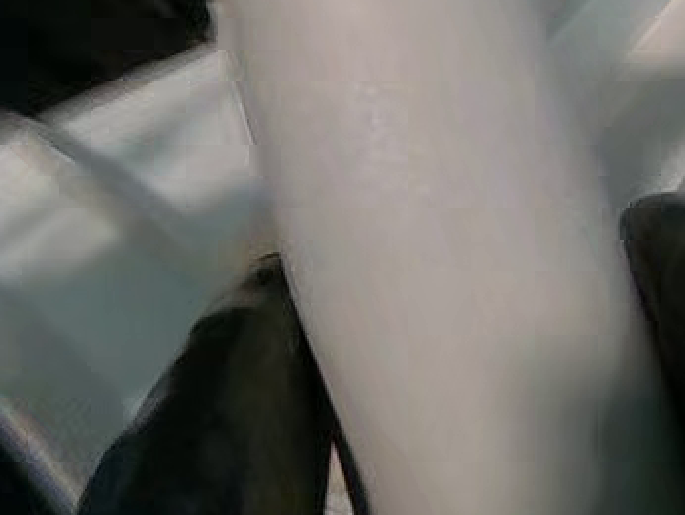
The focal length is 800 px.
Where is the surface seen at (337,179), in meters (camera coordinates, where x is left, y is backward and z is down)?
(0.000, -0.070, -0.007)

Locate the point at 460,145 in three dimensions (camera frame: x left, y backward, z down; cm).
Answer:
(-1.0, -6.8, -1.0)

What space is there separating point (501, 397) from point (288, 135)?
29mm

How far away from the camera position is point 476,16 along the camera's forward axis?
70mm

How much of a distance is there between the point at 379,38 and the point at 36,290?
19.4cm

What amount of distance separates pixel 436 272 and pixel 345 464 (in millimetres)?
23

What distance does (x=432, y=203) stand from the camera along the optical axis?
0.068 meters

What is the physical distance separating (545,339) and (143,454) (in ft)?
0.111

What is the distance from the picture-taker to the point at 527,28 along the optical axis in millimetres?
75

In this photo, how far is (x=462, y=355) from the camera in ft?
0.224

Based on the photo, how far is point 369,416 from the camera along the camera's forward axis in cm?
7.3

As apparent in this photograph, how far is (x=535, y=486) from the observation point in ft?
0.221

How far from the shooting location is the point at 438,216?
0.068m

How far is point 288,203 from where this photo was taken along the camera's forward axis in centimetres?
7.5

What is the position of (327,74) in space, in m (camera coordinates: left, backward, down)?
(0.001, -0.069, -0.016)

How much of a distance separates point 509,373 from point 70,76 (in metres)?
0.045

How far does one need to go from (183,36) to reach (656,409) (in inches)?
2.09

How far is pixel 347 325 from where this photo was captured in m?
0.072
